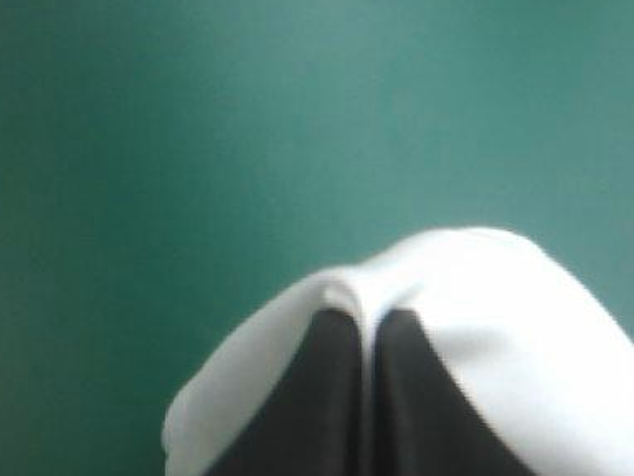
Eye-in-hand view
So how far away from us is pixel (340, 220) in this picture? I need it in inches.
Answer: roughly 13.3 in
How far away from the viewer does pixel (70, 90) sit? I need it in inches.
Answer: roughly 15.0 in
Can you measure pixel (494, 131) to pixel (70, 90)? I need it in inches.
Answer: roughly 7.7 in
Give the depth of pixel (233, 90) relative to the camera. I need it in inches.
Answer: roughly 14.5 in
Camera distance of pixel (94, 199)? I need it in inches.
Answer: roughly 14.0 in
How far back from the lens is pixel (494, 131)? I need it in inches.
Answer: roughly 13.6 in
